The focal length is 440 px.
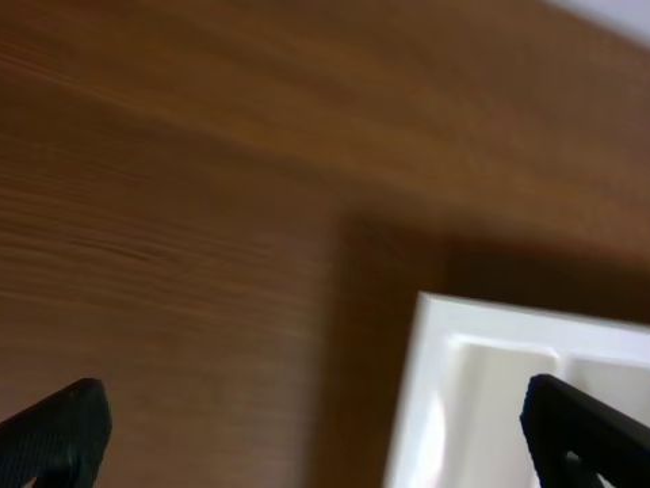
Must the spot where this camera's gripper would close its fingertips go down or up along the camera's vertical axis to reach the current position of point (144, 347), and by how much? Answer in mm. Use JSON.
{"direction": "down", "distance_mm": 22}

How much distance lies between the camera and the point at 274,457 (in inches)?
10.17

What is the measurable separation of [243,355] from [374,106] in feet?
0.543

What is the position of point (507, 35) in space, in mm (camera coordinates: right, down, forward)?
(119, -136, 287)

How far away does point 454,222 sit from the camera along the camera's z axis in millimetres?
283

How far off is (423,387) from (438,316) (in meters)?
0.038

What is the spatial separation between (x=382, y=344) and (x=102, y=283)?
6.47 inches

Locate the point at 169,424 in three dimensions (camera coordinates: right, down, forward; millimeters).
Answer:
(-86, 100, 241)

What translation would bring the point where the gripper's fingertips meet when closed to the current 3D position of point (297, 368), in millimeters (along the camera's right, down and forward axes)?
(-14, 39, 164)

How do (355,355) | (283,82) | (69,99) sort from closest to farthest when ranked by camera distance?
1. (69,99)
2. (283,82)
3. (355,355)

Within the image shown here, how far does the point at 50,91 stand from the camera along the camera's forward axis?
0.714 feet

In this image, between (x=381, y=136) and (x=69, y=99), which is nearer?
(x=69, y=99)

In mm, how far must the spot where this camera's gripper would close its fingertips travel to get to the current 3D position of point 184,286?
163

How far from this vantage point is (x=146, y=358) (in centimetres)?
23.6

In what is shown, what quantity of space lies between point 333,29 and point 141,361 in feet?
0.709

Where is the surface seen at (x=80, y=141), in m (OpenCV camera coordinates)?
(-0.125, -0.052, 0.222)

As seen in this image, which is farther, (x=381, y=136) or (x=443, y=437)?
(x=443, y=437)

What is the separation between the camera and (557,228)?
1.000ft

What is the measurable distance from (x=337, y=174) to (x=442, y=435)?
0.182 metres

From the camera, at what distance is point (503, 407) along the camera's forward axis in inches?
11.67

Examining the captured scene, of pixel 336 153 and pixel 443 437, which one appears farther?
pixel 443 437

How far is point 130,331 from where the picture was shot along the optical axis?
23.3 centimetres

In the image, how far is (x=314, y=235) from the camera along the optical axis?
0.258 meters

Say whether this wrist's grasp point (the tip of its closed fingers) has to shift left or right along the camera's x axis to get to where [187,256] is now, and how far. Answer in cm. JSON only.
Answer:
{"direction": "left", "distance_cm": 7.3}

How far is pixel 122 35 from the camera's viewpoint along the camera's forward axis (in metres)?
0.226

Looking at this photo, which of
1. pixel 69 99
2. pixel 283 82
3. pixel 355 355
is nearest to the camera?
pixel 69 99

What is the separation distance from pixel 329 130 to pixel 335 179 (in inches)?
1.12
